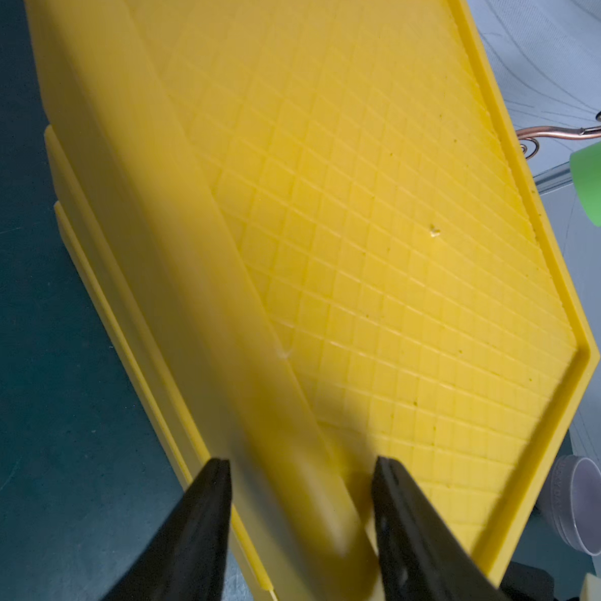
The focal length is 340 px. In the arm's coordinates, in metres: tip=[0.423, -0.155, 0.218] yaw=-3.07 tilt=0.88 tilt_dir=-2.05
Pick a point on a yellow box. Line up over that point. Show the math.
Yellow box: pixel (350, 202)
Where the gripper would land: (306, 479)
Gap right in the picture ≈ 0.006 m
Gap up in the picture ≈ 0.075 m
Picture right, in the arm's axes = (cos(yaw), sin(yaw)) = (cos(-3.07), sin(-3.07)) = (-0.997, -0.072)
Picture up, in the arm's axes = (-sin(yaw), cos(yaw)) = (0.072, -0.997)
Move = gap right * picture right + gap up * picture up = 0.006 * (-0.997, -0.072) + 0.075 * (0.072, -0.997) = (-0.001, -0.075) m
Target = tip + move = (0.423, -0.155) + (-0.001, -0.075) = (0.422, -0.230) m
Length of the move = sqrt((-0.001)^2 + (-0.075)^2) = 0.075 m
Lined up already (within 0.02 m)? 0.075 >= 0.02, so no
